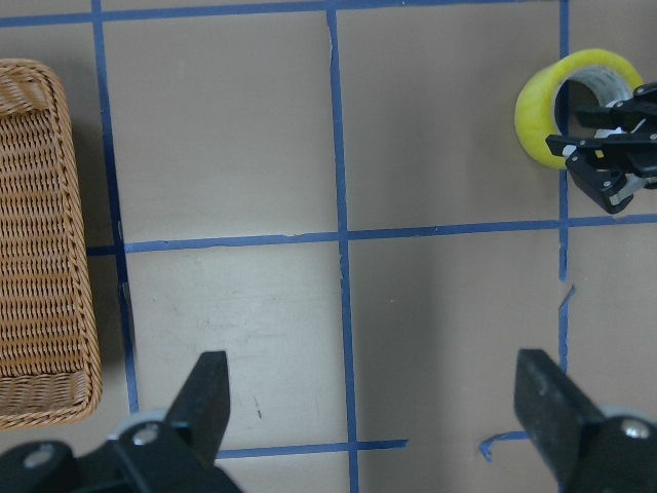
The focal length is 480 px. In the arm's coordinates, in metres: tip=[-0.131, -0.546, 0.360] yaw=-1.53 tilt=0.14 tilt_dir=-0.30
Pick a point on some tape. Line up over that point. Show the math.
Tape: pixel (606, 72)
Where the gripper would land: (340, 254)
Error right in the image ≈ 0.259 m
Error up in the image ≈ 0.177 m
Image right, in the arm's axes = (cos(yaw), sin(yaw)) = (cos(-1.53), sin(-1.53)) = (0.041, -0.999)
Image up, in the arm's axes = (-sin(yaw), cos(yaw)) = (0.999, 0.041)
Move = error right · image right + error up · image up = 0.259 · (0.041, -0.999) + 0.177 · (0.999, 0.041) = (0.187, -0.251) m
New position = tip + move = (-0.131, -0.546) + (0.187, -0.251) = (0.056, -0.797) m
Distance to move = √(0.187² + (-0.251)²) = 0.313 m
Lined up before moving (within 0.02 m)? 0.313 ≥ 0.02, so no
